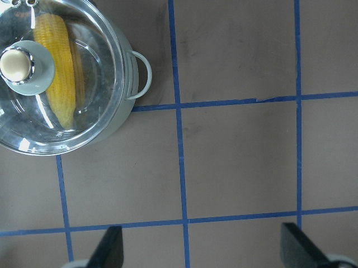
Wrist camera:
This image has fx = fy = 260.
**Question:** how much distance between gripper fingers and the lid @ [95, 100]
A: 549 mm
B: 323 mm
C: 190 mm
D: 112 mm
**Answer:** B

